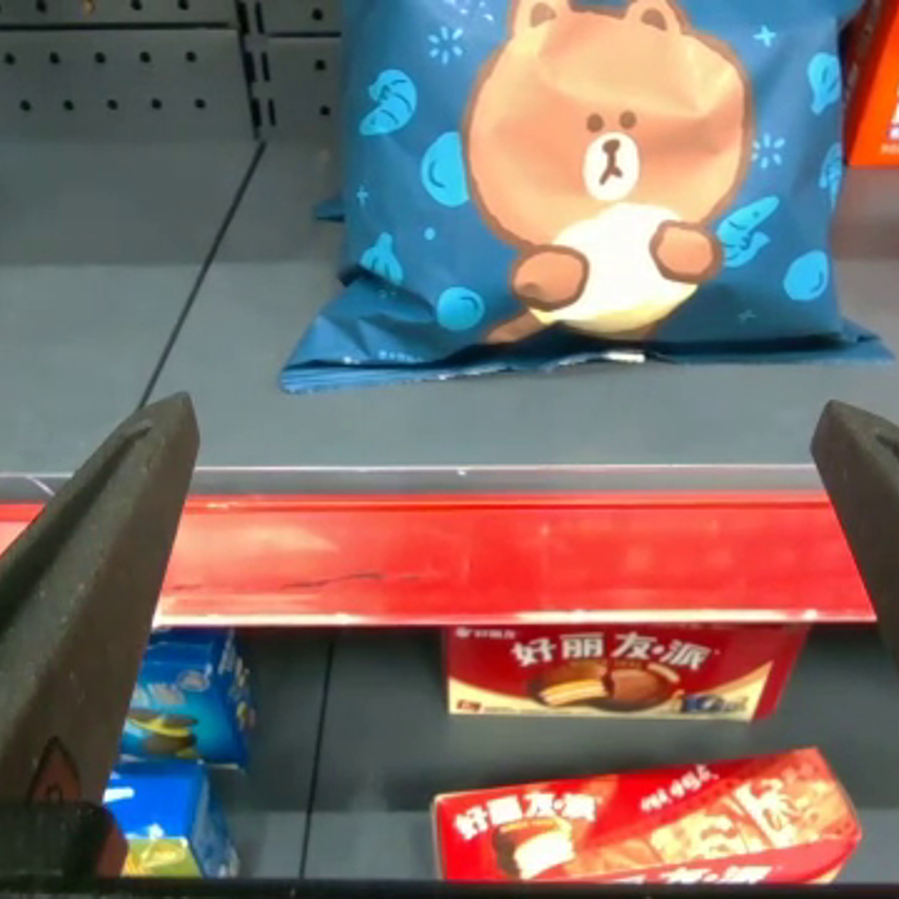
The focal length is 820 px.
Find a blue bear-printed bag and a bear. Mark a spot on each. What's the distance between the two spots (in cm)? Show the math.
Blue bear-printed bag: pixel (593, 171), depth ≈ 23.6 cm
Bear: pixel (610, 121), depth ≈ 23.2 cm
Offset across the image ≈ 1.4 cm
Depth offset = 23.6 − 23.2 = 0.4 cm
Distance = √(offset across the image² + depth offset²) = √(1.4² + 0.4²) = 1.5 cm
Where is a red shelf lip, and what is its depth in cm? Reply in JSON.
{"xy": [448, 560], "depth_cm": 24.1}
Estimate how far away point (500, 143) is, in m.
0.235
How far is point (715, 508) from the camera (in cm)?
23.4
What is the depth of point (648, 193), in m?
0.239
